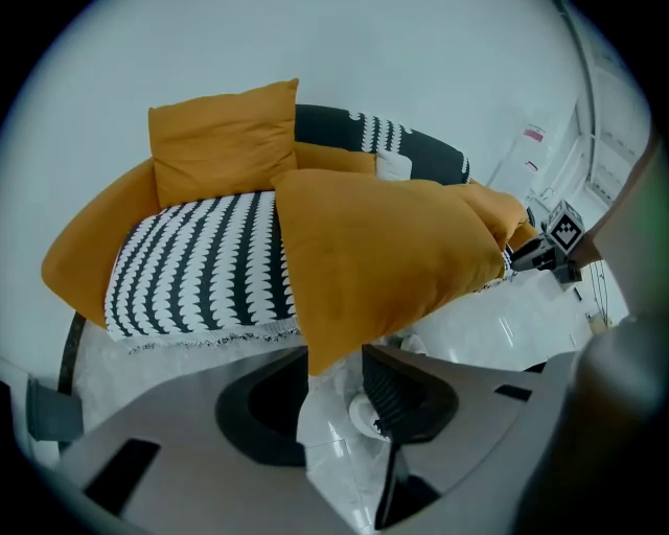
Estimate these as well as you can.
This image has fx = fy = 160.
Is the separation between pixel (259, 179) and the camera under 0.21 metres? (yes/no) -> no
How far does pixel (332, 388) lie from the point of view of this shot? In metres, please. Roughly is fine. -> 0.47 metres
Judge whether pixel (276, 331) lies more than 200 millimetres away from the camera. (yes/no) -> yes
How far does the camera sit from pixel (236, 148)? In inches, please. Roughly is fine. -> 14 inches
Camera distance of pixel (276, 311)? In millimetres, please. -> 248 millimetres
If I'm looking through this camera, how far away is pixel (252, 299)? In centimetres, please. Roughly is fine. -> 25 centimetres
